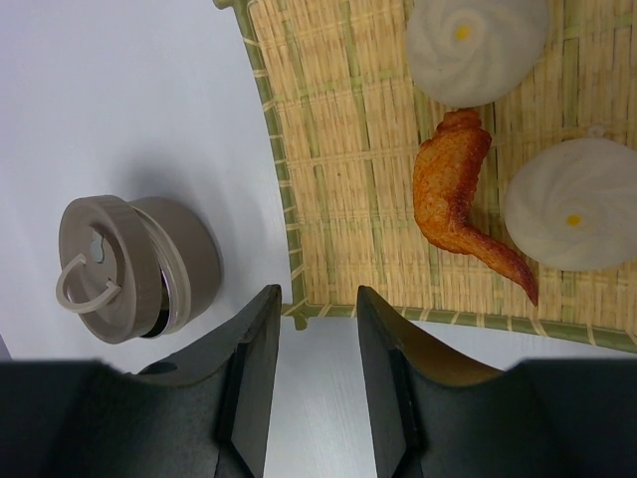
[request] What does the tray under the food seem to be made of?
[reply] It seems to be made of woven bamboo or a similar plant material.
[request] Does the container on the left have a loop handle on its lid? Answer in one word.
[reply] Yes
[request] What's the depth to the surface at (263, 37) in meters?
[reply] 0.223
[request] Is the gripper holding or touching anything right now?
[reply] Nothing, it's empty.
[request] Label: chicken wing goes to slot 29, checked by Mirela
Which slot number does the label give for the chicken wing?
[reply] Slot 29
